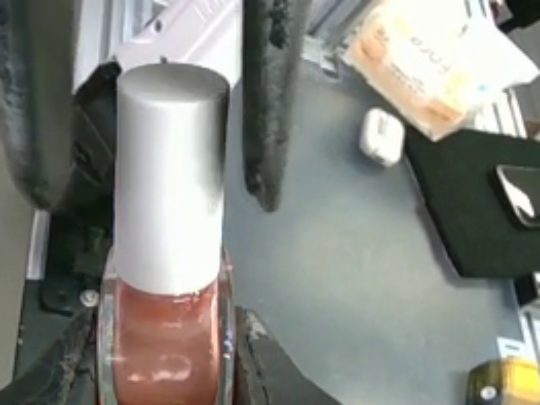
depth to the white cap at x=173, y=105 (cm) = 10
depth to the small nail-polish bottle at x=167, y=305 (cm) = 12
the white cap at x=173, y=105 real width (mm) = 15
